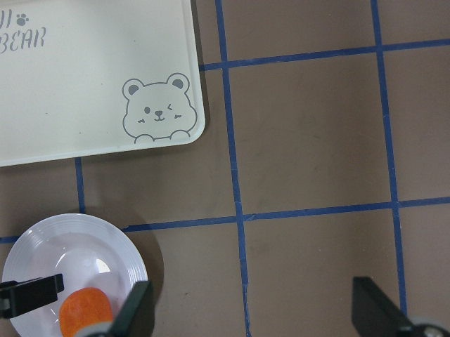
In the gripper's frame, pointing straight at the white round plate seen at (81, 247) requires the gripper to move down.
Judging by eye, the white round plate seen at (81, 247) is 20 inches from the camera.
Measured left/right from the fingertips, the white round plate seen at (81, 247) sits 9 inches left.
